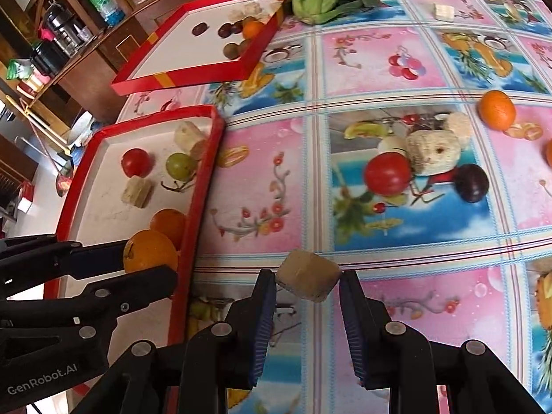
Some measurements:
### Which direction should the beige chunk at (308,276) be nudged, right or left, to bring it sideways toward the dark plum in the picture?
right

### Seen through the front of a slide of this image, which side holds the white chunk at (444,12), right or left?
right

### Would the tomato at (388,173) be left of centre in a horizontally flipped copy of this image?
yes

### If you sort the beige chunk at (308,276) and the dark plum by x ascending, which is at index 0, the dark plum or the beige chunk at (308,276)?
the beige chunk

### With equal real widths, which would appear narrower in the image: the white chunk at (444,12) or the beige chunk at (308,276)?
the white chunk

